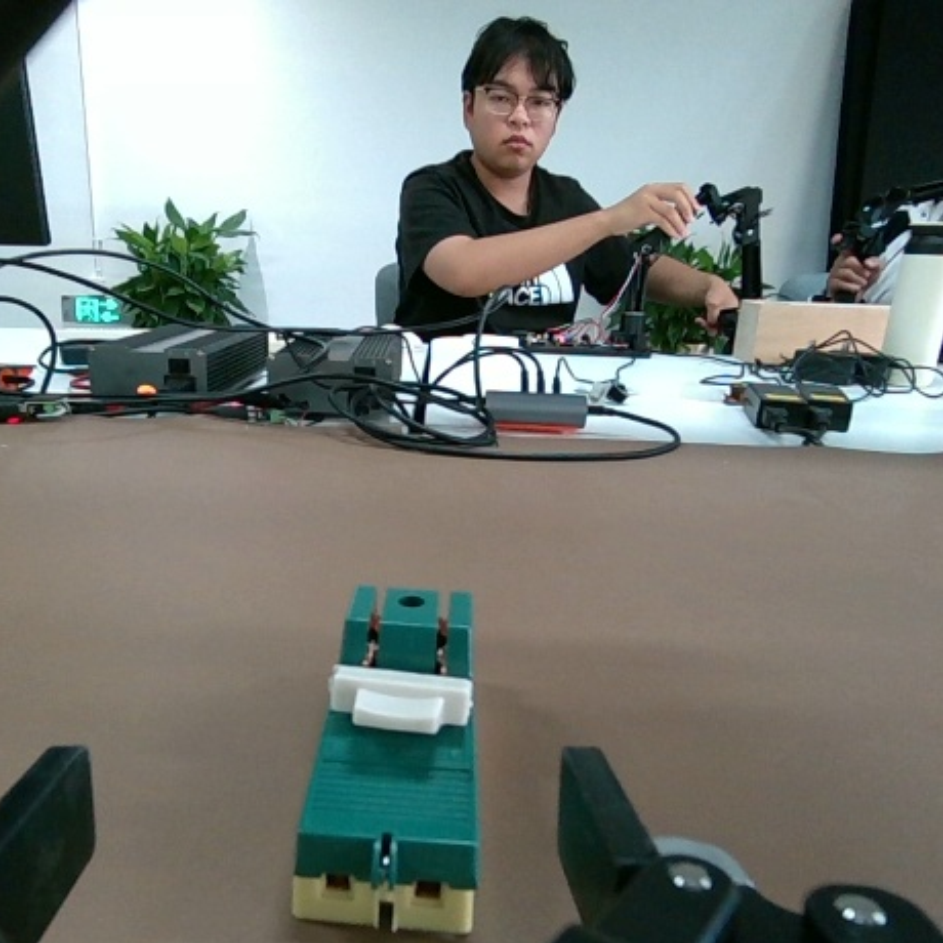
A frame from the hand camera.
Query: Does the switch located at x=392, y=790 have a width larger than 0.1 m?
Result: No
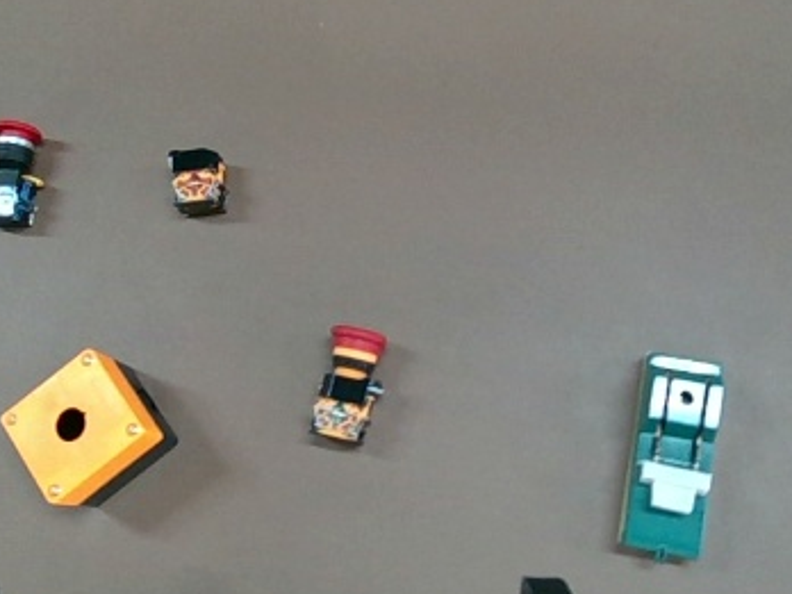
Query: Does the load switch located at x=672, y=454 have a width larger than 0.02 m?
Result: Yes
